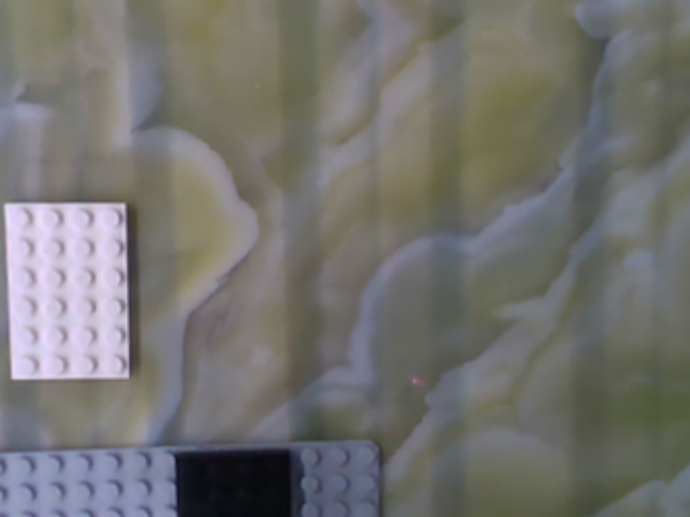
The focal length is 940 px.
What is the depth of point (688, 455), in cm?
27.2
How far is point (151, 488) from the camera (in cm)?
26.4
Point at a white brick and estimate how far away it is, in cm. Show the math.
Pixel: (67, 288)
Edge pixels: (67, 203), (67, 378)
Size in pixels = 378 - 203 = 175 px
Real size ≈ 4.7 cm
Distance from the camera = focal length * real size / size in pixels = 940 * 4.7 / 175 = 25.2 cm
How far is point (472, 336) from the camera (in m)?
0.26
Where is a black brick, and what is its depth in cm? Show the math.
Pixel: (234, 499)
Edge pixels: (179, 505), (293, 501)
Size in pixels = sqrt((293 - 179)^2 + (505 - 501)^2) = 114 px
Real size ≈ 3.2 cm
Distance from the camera = focal length * real size / size in pixels = 940 * 3.2 / 114 = 26.4 cm
